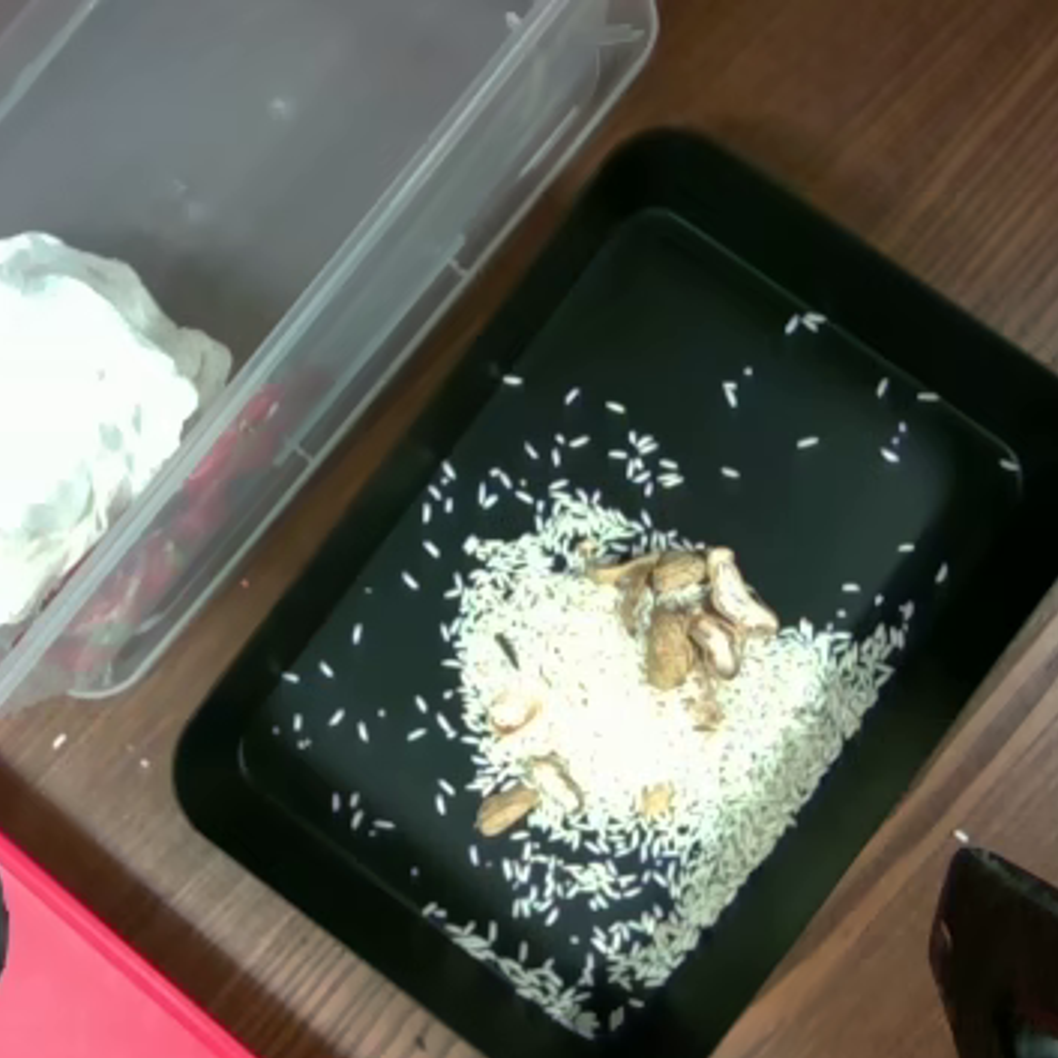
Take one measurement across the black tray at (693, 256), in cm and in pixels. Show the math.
Actual size ≈ 27.2 cm
Edges: (387, 973), (904, 275)
Size in pixels = sqrt((904 - 387)^2 + (973 - 275)^2) = 869 px
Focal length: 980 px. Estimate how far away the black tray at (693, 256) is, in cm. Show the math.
Distance = focal length * actual size / size in pixels = 980 * 27.2 / 869 = 30.7 cm
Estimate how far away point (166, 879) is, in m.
0.339
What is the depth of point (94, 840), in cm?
34.1
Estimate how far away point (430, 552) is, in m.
0.337
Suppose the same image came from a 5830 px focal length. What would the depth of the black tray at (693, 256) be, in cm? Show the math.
Distance = focal length * actual size / size in pixels = 5830 * 27.2 / 869 = 182.5 cm
